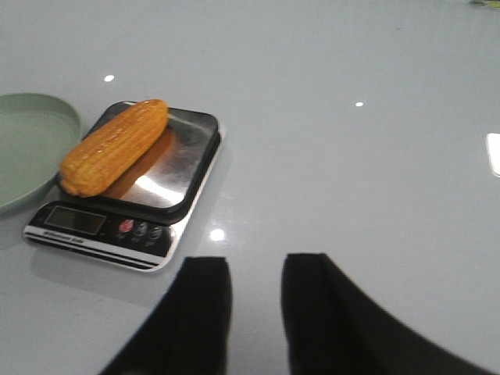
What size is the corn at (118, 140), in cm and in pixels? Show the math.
Real span ≈ 13.1 cm
Edge pixels: (66, 190), (162, 101)
Span in pixels = √((162 − 66)² + (190 − 101)²) = 131 px
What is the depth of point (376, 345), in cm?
7.2
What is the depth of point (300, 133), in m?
0.47
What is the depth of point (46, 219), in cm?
36.5
